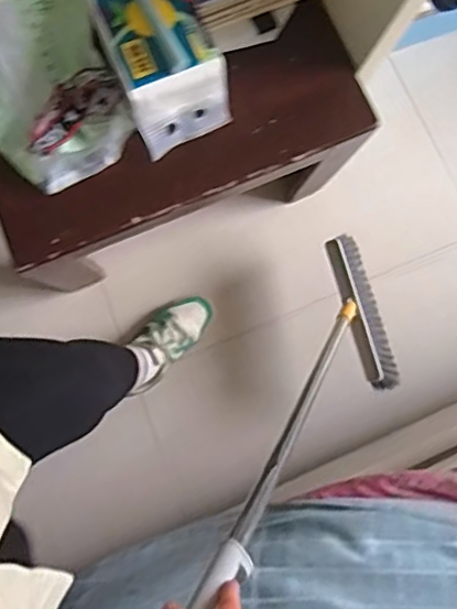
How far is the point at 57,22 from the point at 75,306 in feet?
1.897

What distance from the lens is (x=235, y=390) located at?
4.101 feet

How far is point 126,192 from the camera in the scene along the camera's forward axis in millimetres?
857

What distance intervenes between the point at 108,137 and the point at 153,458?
1.988ft

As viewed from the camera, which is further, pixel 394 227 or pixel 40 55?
pixel 394 227

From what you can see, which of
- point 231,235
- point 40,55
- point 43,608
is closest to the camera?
point 43,608

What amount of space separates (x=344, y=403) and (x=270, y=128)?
1.777ft

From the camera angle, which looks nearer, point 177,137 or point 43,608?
point 43,608

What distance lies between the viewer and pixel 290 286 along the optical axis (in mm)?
1280

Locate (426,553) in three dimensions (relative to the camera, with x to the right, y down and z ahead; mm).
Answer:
(224, 268, 823)

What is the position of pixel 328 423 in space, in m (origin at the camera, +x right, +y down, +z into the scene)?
(0.171, 0.189, 1.184)

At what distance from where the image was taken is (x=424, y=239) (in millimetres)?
1320

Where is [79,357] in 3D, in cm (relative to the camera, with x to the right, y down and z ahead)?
(-20.6, 6.3, 90.7)

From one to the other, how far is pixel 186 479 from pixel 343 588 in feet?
1.385

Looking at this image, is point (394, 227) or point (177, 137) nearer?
point (177, 137)

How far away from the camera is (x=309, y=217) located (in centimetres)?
128.6

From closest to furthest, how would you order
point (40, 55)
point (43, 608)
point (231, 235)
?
1. point (43, 608)
2. point (40, 55)
3. point (231, 235)

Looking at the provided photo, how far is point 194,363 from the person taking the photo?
1.264 metres

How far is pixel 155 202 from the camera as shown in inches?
33.76

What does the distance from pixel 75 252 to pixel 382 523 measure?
0.509 meters

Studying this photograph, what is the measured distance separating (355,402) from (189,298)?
1.140 feet

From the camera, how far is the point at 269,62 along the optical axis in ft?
2.904

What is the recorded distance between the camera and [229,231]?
1.286 metres
